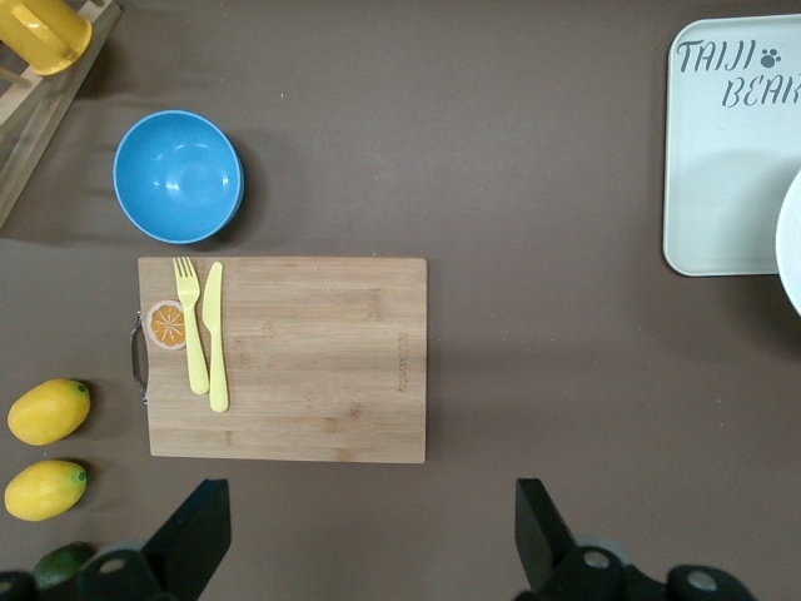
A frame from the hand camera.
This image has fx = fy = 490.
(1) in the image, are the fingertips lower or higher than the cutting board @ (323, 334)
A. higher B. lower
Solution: B.
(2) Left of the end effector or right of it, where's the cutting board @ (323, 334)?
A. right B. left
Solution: B.
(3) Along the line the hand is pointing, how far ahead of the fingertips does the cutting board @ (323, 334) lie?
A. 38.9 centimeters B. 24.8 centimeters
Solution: A.
